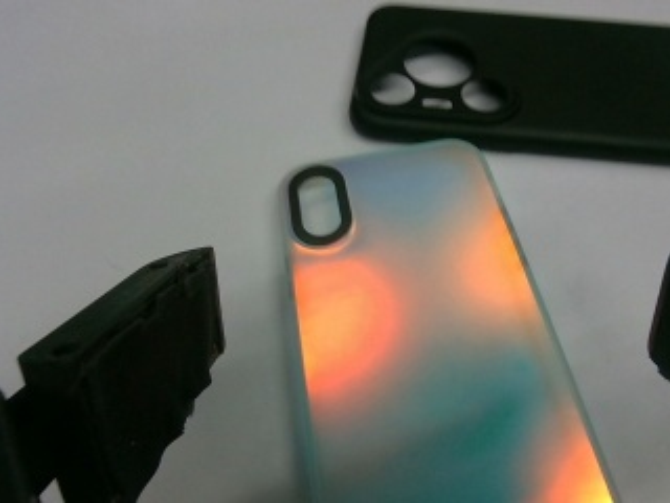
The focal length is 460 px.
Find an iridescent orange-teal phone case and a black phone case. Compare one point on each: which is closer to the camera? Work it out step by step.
Iridescent orange-teal phone case: pixel (440, 416), depth: about 12.0 cm
Black phone case: pixel (622, 91), depth: about 18.0 cm
Comparison: 12.0 < 18.0
Closer: iridescent orange-teal phone case
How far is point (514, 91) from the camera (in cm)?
17.6
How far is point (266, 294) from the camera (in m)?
0.147
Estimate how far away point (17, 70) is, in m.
0.195
